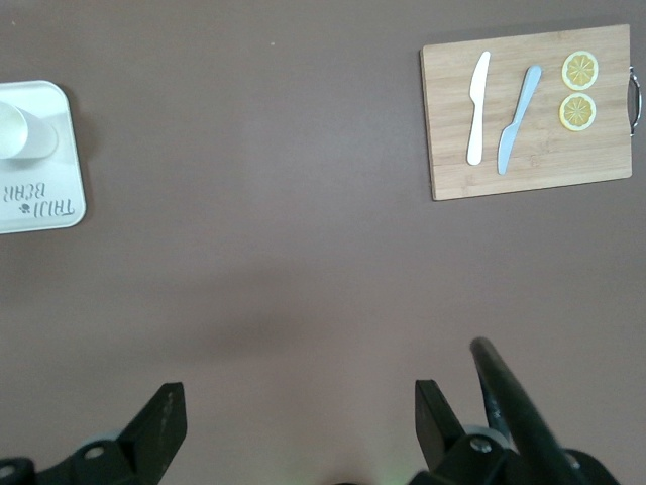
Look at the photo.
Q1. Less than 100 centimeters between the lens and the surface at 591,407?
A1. Yep

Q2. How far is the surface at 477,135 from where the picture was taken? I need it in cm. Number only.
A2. 61.2

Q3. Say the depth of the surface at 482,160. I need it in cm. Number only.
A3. 62.0

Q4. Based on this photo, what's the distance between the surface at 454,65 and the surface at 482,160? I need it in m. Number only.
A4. 0.153

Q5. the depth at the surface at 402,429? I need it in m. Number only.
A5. 0.676

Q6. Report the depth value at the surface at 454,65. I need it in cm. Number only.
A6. 60.1

